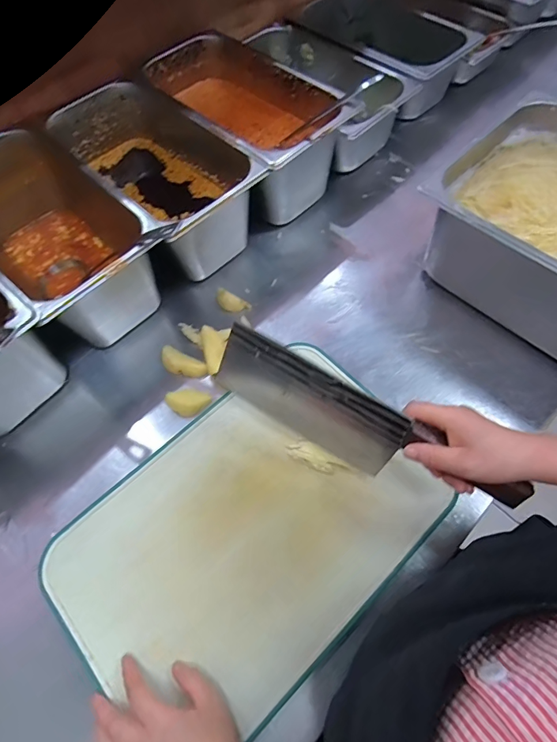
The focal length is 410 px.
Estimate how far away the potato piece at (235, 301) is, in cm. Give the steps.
Edge pixels: (217, 291), (250, 308)
True span: about 5.3 cm
Span in the image = sqrt((250 - 217)^2 + (308 - 291)^2) = 37 px
Depth = focal length * true span / span in the image = 410 * 5.3 / 37 = 58.7 cm
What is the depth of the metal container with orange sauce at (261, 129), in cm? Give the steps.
Edge pixels: (187, 40), (322, 196)
True span: about 32.1 cm
Span in the image = sqrt((322 - 187)^2 + (196 - 40)^2) = 206 px
Depth = focal length * true span / span in the image = 410 * 32.1 / 206 = 63.9 cm
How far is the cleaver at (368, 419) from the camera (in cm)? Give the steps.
Edge pixels: (225, 351), (515, 508)
True span: about 33.1 cm
Span in the image = sqrt((515 - 225)^2 + (508 - 351)^2) = 330 px
Depth = focal length * true span / span in the image = 410 * 33.1 / 330 = 41.1 cm
